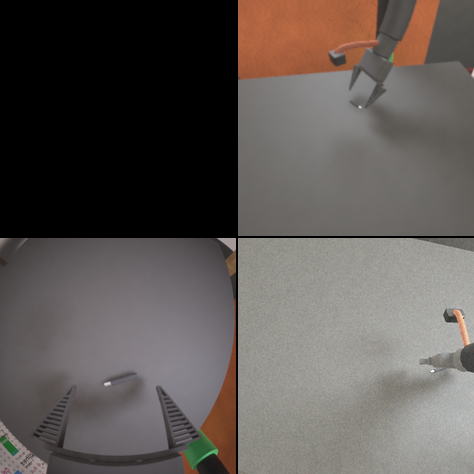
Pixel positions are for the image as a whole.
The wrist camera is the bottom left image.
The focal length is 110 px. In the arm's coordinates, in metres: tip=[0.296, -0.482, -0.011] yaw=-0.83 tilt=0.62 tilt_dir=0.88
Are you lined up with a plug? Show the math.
Plug: at (121, 379)
Spot straight below the gripper: (117, 383)
Gap right in the picture: about 0.005 m
Gap up in the picture: about 0.006 m
Picture right, in the arm's axes = (cos(yaw), sin(yaw)) = (cos(-0.83), sin(-0.83)) = (0.675, -0.738)
Picture up, in the arm's axes = (-sin(yaw), cos(yaw)) = (0.738, 0.675)
Move = gap right * picture right + gap up * picture up = 0.005 * (0.675, -0.738) + 0.006 * (0.738, 0.675) = (0.008, 0.000) m
Target = tip + move = (0.296, -0.482) + (0.008, 0.000) = (0.304, -0.482) m
Length of the move = sqrt(0.008^2 + 0.000^2) = 0.008 m
Lined up (within 0.02 m)? 0.008 < 0.02, so yes
